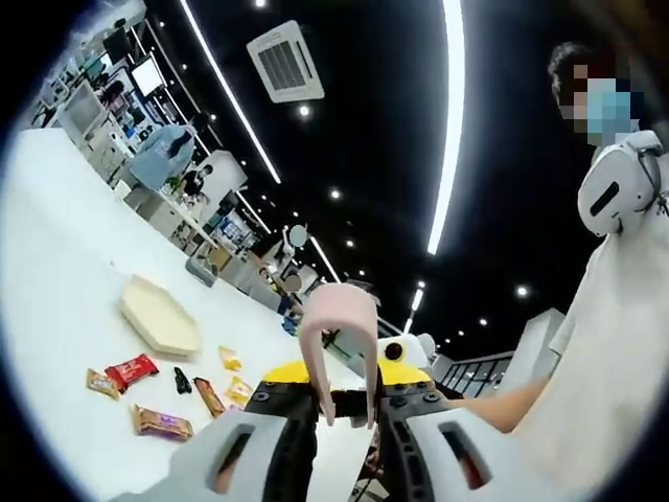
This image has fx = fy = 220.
The offset in depth of the spot at pixel (425, 230) relative to the spot at pixel (168, 282) is 244.0 cm.
The nearer to the camera, of the spot at pixel (402, 90) and the spot at pixel (476, 97), is the spot at pixel (476, 97).
Of the spot at pixel (218, 351) and the spot at pixel (330, 443), the one in front from the camera's view is the spot at pixel (330, 443).
From the spot at pixel (476, 97) to the spot at pixel (402, 90) it is 65.8 cm.
The spot at pixel (324, 259) has a depth from the camera of 531.9 cm.
